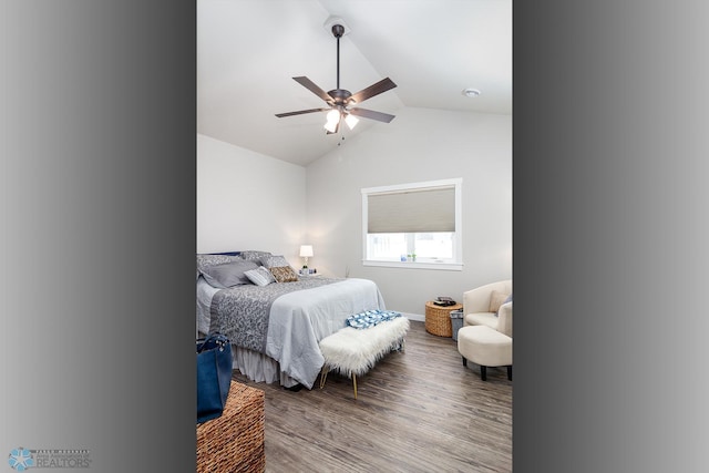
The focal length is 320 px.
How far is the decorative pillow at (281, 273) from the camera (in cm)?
410.5
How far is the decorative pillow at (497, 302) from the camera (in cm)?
364.5
